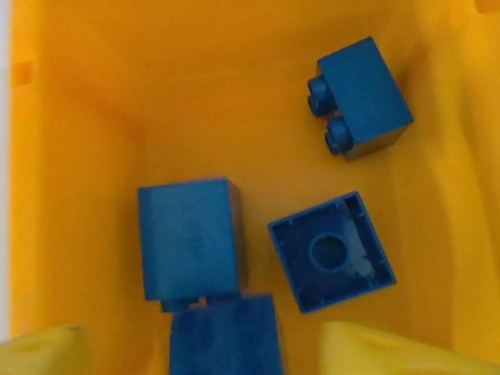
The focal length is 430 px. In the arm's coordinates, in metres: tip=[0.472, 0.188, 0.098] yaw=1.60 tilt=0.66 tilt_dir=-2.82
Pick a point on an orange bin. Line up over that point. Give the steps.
Orange bin: pixel (72, 139)
Spot straight below the gripper: (222, 328)
Gap right in the picture ≈ -0.041 m
Gap up in the picture ≈ 0.053 m
Picture right, in the arm's axes = (cos(yaw), sin(yaw)) = (cos(1.60), sin(1.60)) = (-0.029, 1.000)
Picture up, in the arm's axes = (-sin(yaw), cos(yaw)) = (-1.000, -0.029)
Move = gap right × picture right + gap up × picture up = -0.041 × (-0.029, 1.000) + 0.053 × (-1.000, -0.029) = (-0.052, -0.043) m
New position = tip + move = (0.472, 0.188) + (-0.052, -0.043) = (0.420, 0.145) m
Distance to move = √((-0.052)² + (-0.043)²) = 0.067 m
Lined up before the move (within 0.02 m)? 0.067 ≥ 0.02, so no
